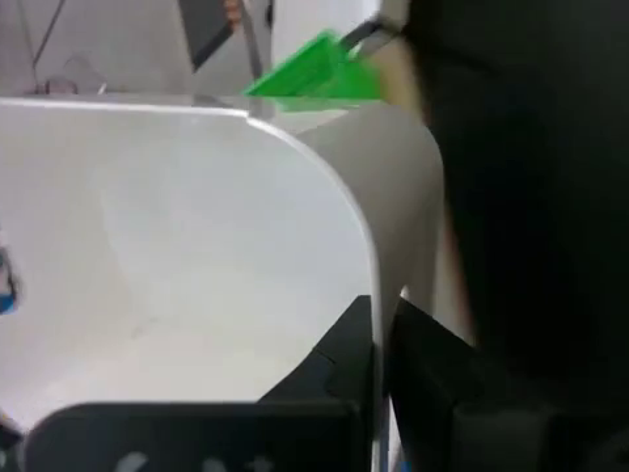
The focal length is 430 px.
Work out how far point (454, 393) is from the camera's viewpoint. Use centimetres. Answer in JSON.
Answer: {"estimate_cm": 5.9}
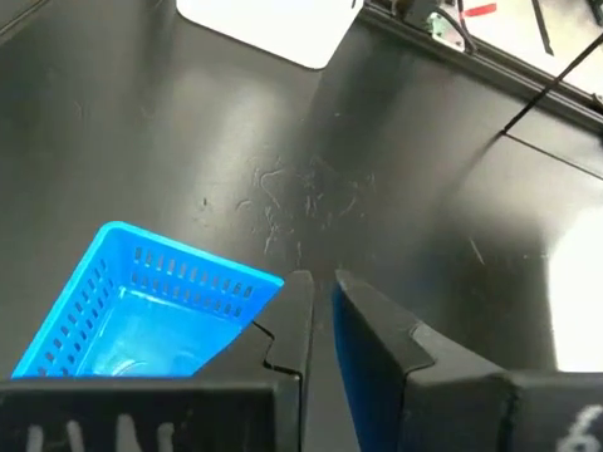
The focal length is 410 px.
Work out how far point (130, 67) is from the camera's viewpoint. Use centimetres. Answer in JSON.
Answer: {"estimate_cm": 38.3}
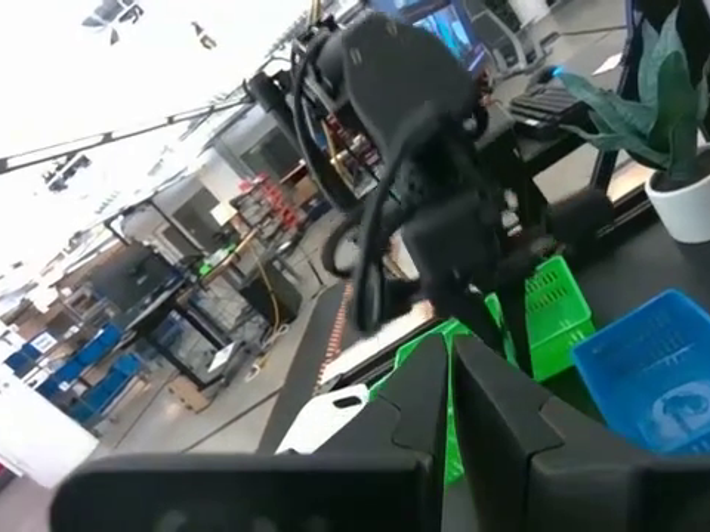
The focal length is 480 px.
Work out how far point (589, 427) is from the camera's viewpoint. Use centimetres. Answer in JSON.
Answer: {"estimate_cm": 6.1}
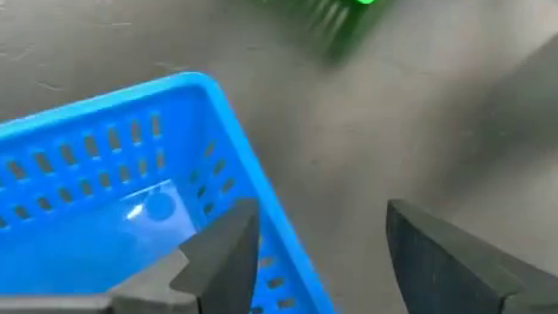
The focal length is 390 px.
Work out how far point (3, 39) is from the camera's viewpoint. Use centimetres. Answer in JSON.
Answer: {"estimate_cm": 16.8}
